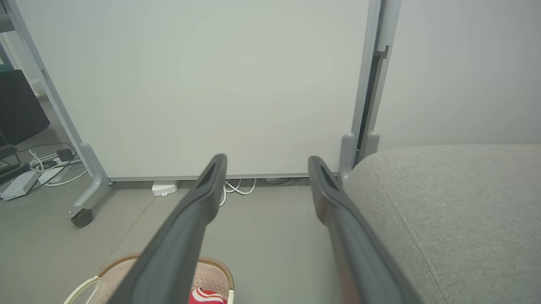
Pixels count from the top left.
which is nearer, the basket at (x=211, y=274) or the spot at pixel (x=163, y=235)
Should be the spot at pixel (x=163, y=235).
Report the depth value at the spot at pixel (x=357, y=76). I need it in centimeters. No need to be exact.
About 59 centimeters.
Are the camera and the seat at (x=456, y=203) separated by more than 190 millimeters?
yes
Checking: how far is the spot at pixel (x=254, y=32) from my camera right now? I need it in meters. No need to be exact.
Somewhere near 0.54 meters.
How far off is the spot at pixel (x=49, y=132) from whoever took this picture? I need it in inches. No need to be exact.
About 62 inches from the camera.
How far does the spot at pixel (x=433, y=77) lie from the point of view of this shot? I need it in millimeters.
That's 574 millimeters.
